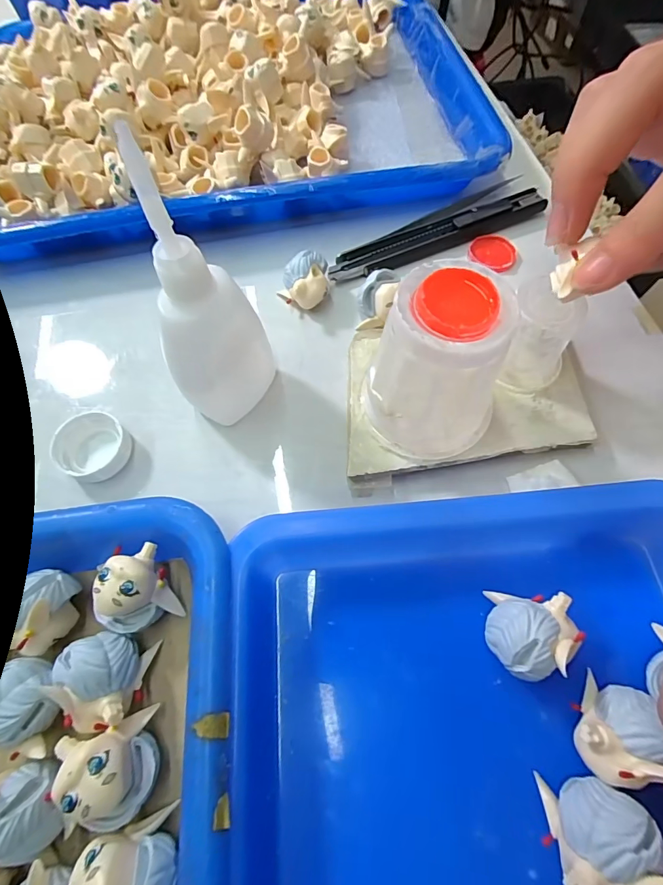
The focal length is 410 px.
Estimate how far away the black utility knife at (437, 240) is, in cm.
23.6
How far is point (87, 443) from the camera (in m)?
0.182
